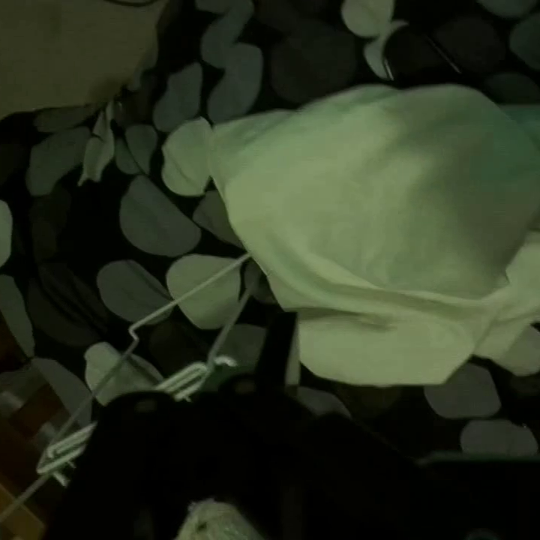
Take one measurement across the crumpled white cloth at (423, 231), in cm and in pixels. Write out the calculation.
Actual size ≈ 23.8 cm
Opposite edges: (383, 85), (460, 365)
Size in pixels = √((460 - 383)² + (365 - 85)²) = 290 px
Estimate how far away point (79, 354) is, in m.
0.683
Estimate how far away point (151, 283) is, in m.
0.642
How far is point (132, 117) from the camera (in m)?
0.639
